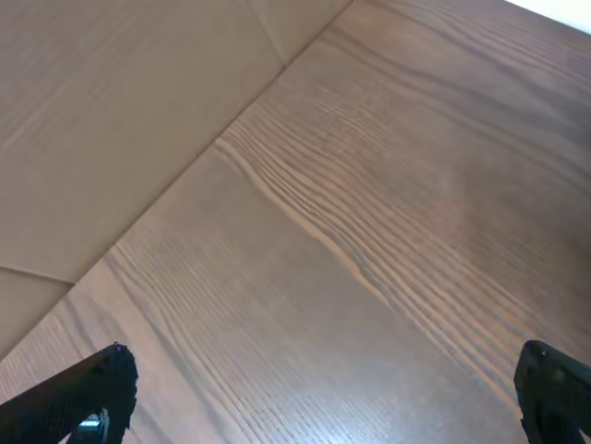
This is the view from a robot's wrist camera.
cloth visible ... No
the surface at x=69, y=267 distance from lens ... 48.6 cm
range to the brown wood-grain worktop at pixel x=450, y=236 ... 37.5 cm
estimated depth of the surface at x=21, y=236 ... 42.7 cm
